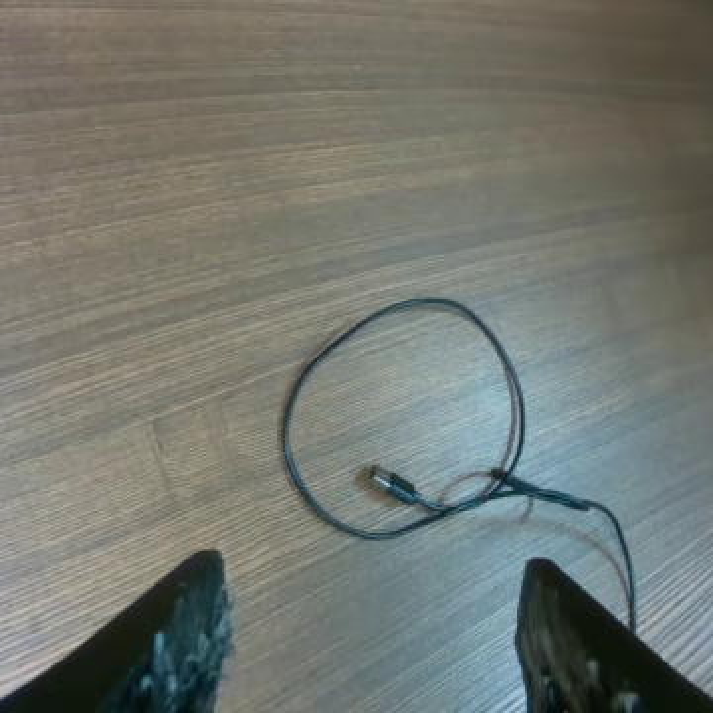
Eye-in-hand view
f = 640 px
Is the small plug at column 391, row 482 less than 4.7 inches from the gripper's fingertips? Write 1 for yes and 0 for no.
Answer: 0
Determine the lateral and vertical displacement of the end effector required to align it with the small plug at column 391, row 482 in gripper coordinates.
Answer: right by 0.2 inches, down by 6.5 inches
